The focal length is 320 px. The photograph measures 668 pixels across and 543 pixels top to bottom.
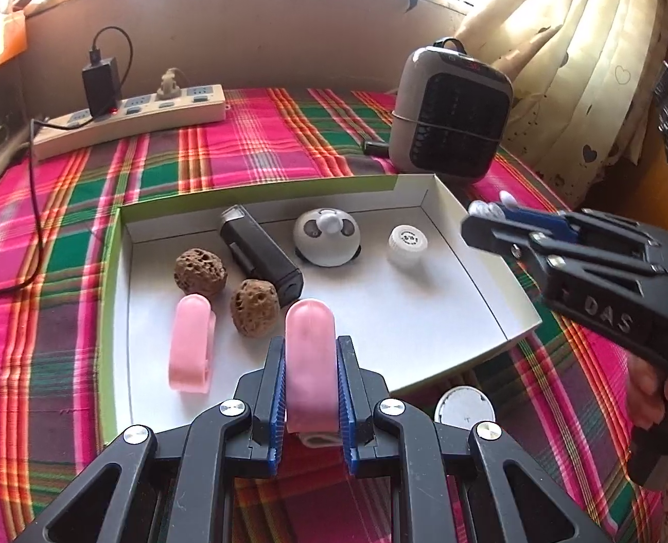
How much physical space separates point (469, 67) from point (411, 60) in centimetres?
5.2

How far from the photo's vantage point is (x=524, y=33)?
0.369 meters

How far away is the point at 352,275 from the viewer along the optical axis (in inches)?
8.14

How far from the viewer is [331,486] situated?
0.126 m

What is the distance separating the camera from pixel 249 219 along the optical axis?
0.183 meters

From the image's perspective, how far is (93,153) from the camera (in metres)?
0.257

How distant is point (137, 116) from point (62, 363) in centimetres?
27.8

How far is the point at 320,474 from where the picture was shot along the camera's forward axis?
0.422ft

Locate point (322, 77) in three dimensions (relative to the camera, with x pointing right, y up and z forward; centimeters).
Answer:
(-1.4, 33.8, 48.1)

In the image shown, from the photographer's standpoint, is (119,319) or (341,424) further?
(119,319)

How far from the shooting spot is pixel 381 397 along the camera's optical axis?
8.5cm

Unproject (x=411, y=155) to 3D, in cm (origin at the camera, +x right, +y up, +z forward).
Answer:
(7.4, 10.7, 27.7)

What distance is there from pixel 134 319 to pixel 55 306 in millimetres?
67

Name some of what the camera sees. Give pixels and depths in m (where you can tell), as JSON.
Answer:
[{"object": "white cap", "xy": [407, 242], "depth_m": 0.210}, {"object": "pink clip", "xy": [310, 358], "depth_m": 0.104}, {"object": "open white box", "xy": [474, 271], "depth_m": 0.222}, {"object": "white panda-face gadget", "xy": [327, 236], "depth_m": 0.199}, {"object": "curtain", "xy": [581, 44]}]

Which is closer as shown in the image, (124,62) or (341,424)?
(341,424)

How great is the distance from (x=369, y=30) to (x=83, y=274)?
548 mm

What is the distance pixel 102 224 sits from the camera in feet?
0.643
